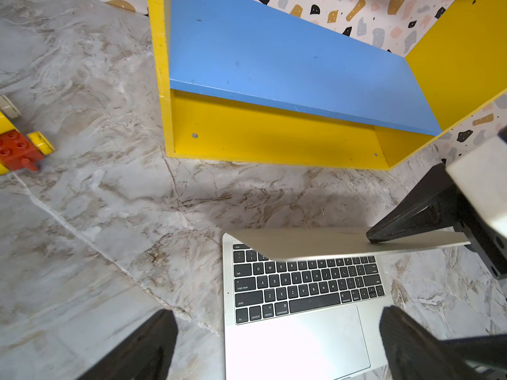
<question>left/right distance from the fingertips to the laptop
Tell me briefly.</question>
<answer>About 1.4 inches to the right.</answer>
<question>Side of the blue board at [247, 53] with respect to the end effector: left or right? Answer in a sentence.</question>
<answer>It's left for the blue board.</answer>
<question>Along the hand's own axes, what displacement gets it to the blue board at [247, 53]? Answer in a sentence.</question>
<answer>It's 1.7 inches to the left, 4.7 inches up and 10.9 inches forward in the gripper's frame.</answer>
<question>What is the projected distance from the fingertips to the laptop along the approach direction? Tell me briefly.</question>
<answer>The laptop: 6.2 inches.</answer>
